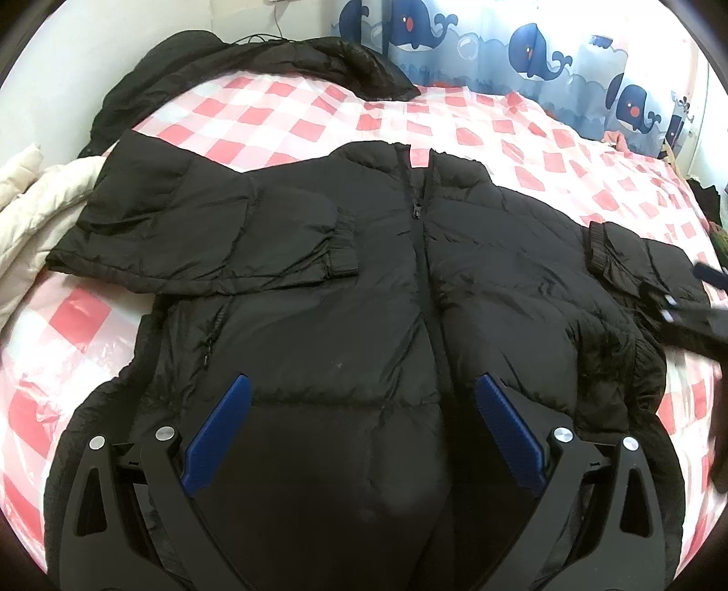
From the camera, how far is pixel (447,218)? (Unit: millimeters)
roughly 353 mm
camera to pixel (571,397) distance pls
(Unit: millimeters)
roughly 152 mm
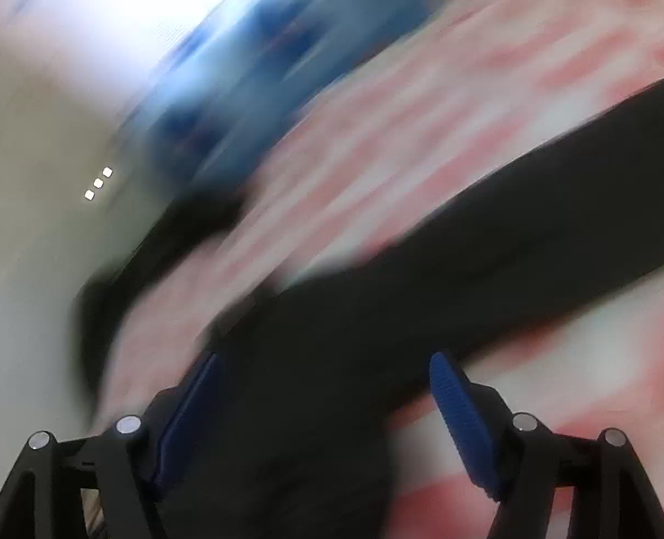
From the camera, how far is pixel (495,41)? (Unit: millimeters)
roughly 447 mm
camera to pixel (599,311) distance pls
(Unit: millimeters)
roughly 190 mm
